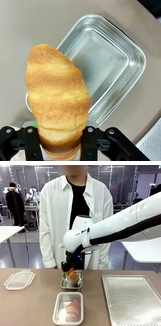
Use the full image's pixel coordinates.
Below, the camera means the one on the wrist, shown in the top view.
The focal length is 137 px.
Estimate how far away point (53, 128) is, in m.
0.092
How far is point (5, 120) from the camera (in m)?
0.289
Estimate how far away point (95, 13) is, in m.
0.227
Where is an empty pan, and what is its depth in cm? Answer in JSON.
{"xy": [110, 61], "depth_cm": 23.6}
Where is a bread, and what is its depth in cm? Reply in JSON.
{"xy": [56, 100], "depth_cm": 9.4}
